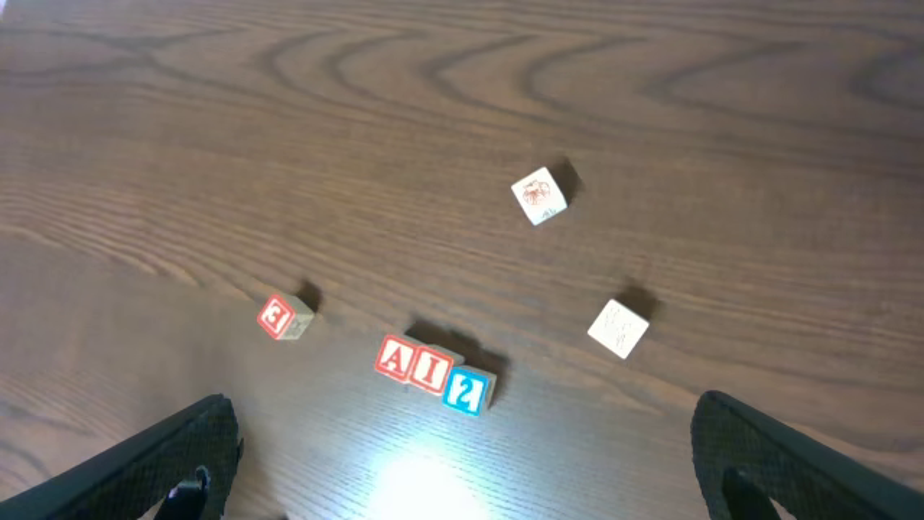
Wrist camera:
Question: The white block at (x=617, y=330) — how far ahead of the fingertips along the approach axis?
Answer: about 0.199 meters

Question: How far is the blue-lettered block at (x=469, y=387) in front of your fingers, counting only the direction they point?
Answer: about 0.202 meters

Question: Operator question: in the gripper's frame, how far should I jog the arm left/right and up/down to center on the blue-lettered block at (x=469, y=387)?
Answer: right by 0.008 meters and down by 0.159 meters

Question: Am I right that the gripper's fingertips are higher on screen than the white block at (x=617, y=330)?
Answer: no

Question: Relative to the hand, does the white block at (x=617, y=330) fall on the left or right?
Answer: right

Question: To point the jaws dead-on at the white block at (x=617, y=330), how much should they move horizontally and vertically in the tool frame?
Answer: right by 0.108 meters and down by 0.106 meters

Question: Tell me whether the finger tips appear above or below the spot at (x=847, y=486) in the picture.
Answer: above

